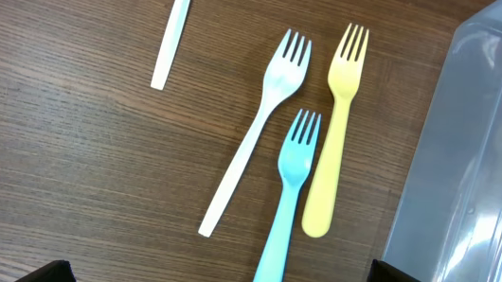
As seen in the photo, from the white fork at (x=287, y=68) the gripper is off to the left.
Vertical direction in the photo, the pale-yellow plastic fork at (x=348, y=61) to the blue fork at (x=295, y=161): down.
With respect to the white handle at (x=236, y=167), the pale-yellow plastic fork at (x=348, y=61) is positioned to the right in the frame.
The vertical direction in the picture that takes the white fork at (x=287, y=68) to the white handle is down.
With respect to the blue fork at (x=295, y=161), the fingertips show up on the left side of the frame.
